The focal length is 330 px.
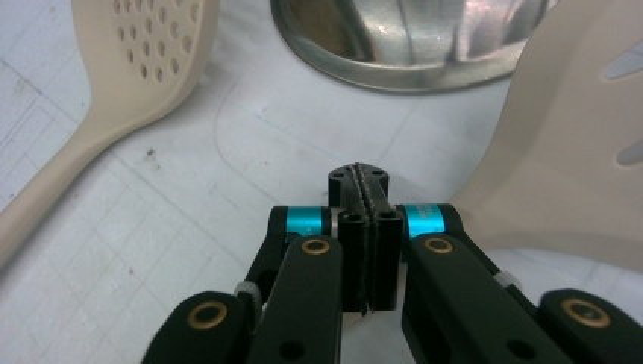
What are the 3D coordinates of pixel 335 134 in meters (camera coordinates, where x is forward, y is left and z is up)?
(0.121, -0.005, 0.018)

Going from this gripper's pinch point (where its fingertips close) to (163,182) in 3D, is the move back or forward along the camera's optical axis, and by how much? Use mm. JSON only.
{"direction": "forward", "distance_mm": 27}

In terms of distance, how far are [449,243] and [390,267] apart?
0.049ft

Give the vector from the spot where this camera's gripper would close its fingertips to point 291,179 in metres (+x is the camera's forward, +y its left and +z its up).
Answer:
(0.008, 0.020, 0.009)

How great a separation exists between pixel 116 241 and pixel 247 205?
0.205 feet

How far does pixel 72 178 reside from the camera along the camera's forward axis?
0.490 ft

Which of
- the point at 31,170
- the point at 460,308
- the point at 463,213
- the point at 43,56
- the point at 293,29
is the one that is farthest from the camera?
the point at 43,56

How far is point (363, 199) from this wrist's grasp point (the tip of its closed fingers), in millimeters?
28

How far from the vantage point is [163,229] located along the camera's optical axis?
0.432 ft

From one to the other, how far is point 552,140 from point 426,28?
5.8 centimetres

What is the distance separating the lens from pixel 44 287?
5.55 inches

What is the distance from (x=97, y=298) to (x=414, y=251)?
0.13 m

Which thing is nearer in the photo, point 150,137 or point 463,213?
point 463,213

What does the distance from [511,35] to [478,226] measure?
2.66 inches

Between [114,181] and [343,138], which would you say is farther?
[114,181]

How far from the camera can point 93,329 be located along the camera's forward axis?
12.6 cm

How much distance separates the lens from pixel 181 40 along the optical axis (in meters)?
0.13

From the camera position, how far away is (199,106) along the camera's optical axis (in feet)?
0.48

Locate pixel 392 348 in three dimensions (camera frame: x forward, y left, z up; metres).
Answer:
(0.093, -0.020, -0.047)

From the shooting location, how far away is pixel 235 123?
0.14 meters

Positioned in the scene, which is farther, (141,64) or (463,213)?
(141,64)

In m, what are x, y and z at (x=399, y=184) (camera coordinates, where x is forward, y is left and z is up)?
(0.108, -0.026, -0.001)

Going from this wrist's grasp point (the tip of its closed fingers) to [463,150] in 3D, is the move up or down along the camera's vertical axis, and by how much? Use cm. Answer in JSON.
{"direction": "up", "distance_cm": 1.8}

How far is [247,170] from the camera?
12.8 centimetres

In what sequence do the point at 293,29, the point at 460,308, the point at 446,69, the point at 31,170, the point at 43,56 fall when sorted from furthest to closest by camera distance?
the point at 43,56 > the point at 31,170 > the point at 293,29 > the point at 446,69 > the point at 460,308

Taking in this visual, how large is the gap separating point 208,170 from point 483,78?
0.11 metres

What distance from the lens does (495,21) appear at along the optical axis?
0.365 ft
